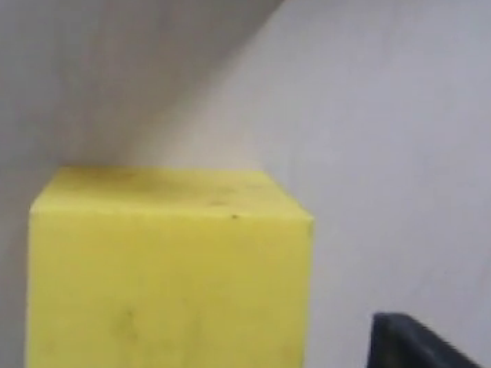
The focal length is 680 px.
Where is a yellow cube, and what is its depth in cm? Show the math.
Position in the image: (167, 274)
Opposite edges: (28, 318), (305, 326)
Apparent size = sqrt((305 - 28)**2 + (326 - 318)**2) = 277 px
Actual size ~ 5.6 cm
Depth = focal length * actual size / apparent size = 680 * 5.6 / 277 = 13.7 cm
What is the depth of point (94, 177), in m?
0.181
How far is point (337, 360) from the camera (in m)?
0.213
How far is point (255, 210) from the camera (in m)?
0.141
